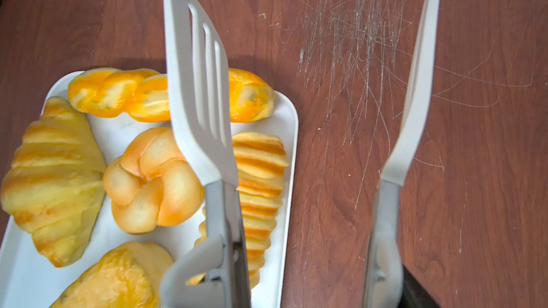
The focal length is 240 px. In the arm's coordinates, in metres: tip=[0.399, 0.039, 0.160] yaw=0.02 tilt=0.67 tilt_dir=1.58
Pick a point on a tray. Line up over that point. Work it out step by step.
Tray: at (28, 284)
Where the gripper would land: (308, 227)
Offset right in the picture ≈ -0.263 m
Offset up in the picture ≈ -0.051 m
Picture right, in the arm's axes = (cos(yaw), sin(yaw)) = (cos(0.02), sin(0.02)) = (1.000, 0.020)
Picture up, in the arm's axes = (-sin(yaw), cos(yaw)) = (-0.020, 1.000)
Move = offset right · picture right + offset up · picture up = -0.263 · (1.000, 0.020) + (-0.051) · (-0.020, 1.000) = (-0.262, -0.056) m
Target = tip + move = (0.399, 0.039) + (-0.262, -0.056) = (0.137, -0.017) m
Length of the move = √((-0.262)² + (-0.056)²) = 0.268 m
Lined up before moving (within 0.02 m)? 0.268 ≥ 0.02, so no
